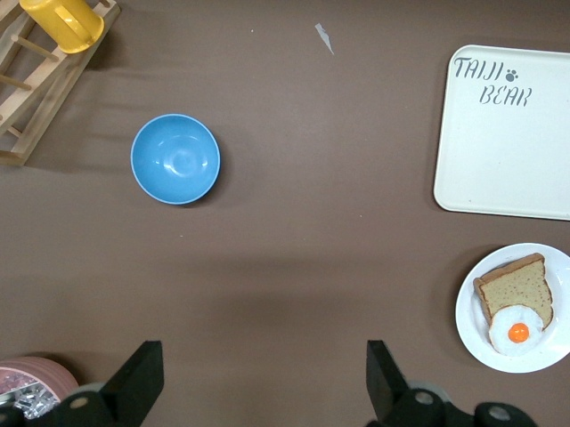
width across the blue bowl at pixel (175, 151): 0.133 m
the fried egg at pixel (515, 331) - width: 0.085 m
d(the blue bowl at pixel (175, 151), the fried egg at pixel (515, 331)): 0.627 m
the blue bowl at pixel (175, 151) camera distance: 0.561 m
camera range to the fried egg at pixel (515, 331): 0.557 m
